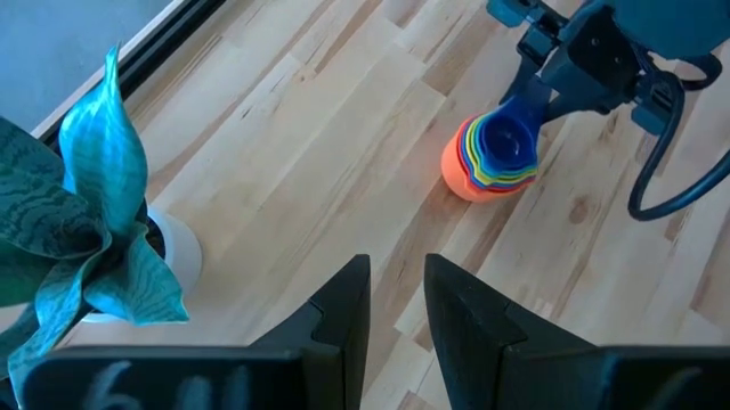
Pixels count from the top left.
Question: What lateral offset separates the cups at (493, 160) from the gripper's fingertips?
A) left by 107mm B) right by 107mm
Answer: B) right by 107mm

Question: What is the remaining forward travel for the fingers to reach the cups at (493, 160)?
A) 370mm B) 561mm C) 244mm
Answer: C) 244mm

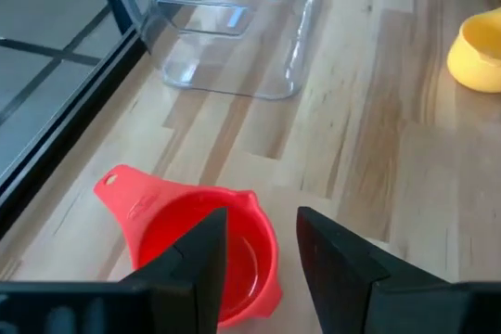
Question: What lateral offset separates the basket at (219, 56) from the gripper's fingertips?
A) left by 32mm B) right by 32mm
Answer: A) left by 32mm

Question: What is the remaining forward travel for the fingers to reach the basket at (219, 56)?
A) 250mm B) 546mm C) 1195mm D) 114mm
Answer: A) 250mm

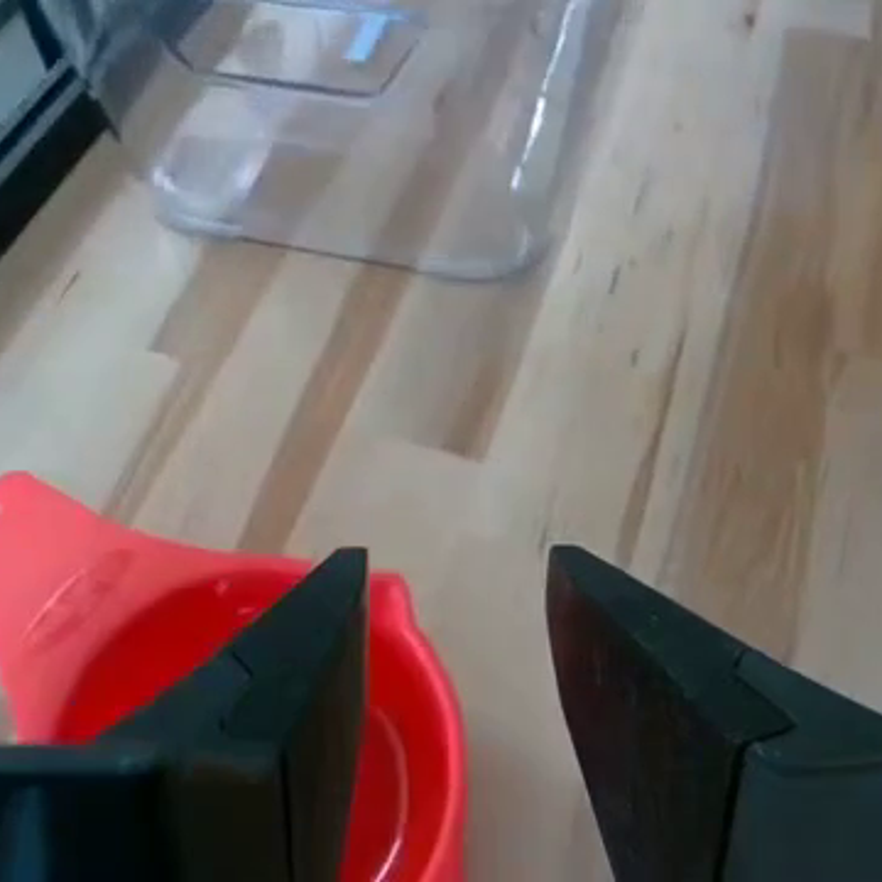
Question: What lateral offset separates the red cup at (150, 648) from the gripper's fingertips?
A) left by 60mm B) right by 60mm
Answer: A) left by 60mm

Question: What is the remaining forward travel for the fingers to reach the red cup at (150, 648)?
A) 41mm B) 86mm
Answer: A) 41mm

